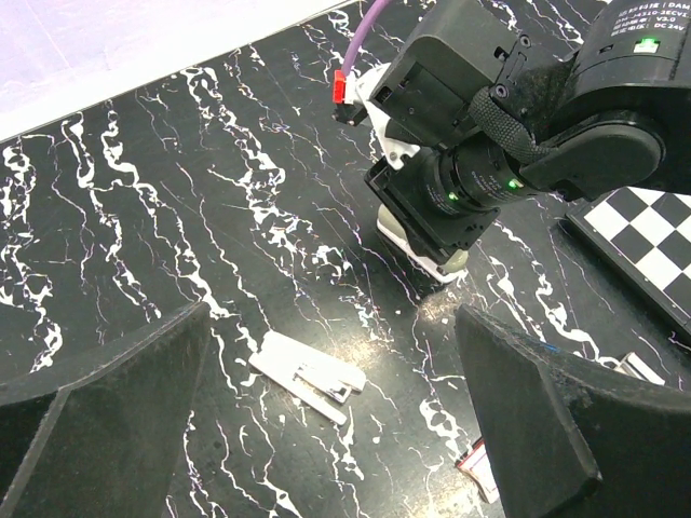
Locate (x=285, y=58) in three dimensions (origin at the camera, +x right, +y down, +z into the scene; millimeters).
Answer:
(-69, -272, 562)

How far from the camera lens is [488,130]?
0.704 ft

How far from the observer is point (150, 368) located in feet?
0.34

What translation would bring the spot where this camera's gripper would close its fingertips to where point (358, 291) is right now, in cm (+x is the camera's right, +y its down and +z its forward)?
(2.4, 1.3, 29.8)

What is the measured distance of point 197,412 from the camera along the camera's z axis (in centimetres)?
39.9

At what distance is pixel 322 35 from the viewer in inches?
22.80

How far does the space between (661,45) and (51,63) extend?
57.3cm

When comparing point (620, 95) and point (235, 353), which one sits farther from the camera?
point (235, 353)

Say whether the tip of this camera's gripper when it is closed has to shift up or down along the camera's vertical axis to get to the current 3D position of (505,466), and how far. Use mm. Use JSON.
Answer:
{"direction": "down", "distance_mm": 34}

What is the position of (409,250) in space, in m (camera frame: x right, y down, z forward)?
(0.078, -0.013, 0.458)

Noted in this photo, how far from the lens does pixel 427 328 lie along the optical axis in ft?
1.43

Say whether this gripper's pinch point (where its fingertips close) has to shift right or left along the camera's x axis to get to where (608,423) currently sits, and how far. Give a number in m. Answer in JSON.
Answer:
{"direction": "right", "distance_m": 0.046}

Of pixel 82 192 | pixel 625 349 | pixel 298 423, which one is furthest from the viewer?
pixel 82 192

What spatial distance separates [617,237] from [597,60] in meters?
0.34

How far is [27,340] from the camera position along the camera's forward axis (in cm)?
41.8

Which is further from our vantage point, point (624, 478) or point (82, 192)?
point (82, 192)

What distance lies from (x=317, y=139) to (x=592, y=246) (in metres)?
0.34

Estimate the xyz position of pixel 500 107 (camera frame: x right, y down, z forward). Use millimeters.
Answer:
(80, -76, 207)

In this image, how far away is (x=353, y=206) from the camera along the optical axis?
484 mm

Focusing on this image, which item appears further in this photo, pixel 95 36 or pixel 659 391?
pixel 95 36

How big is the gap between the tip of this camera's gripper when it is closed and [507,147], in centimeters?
13.3

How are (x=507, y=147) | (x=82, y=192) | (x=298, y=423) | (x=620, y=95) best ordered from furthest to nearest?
1. (x=82, y=192)
2. (x=298, y=423)
3. (x=507, y=147)
4. (x=620, y=95)

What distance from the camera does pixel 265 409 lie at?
402 millimetres

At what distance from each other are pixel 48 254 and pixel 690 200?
71.7 cm

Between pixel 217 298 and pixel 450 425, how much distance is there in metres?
0.26

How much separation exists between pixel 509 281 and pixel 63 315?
468 mm

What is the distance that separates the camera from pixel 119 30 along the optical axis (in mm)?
490
